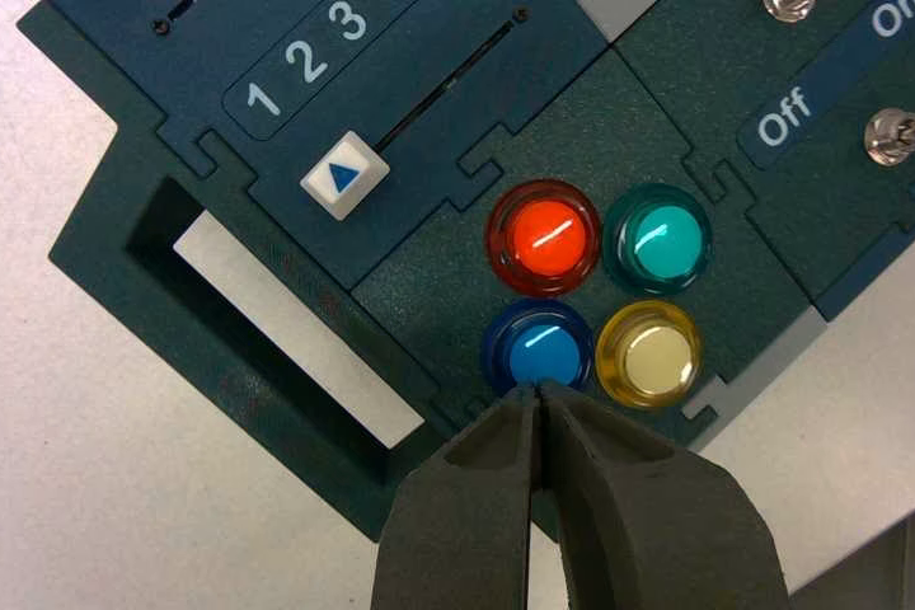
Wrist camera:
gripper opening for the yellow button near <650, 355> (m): 0.031
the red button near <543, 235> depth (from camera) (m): 0.148
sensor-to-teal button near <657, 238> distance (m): 0.152
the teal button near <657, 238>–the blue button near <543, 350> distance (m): 0.044
